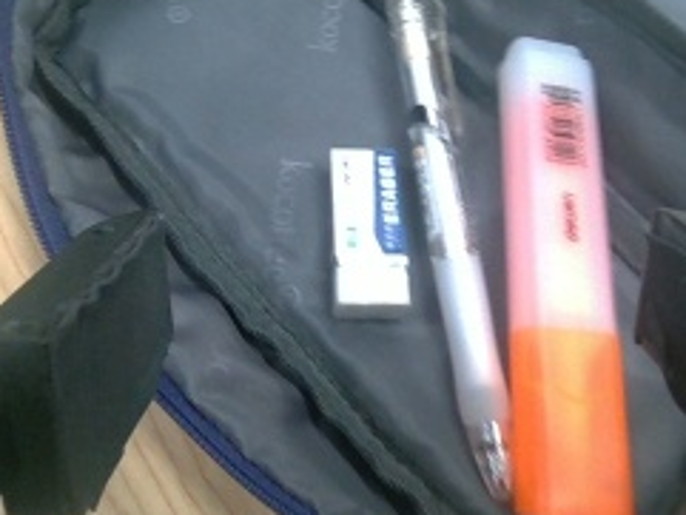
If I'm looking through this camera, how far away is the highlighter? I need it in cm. Approximately 14.3 cm.
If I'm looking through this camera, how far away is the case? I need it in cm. Approximately 17.9 cm.
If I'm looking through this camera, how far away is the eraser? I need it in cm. Approximately 15.6 cm.
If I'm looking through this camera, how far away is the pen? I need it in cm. Approximately 15.9 cm.
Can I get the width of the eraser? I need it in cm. Approximately 1.7 cm.
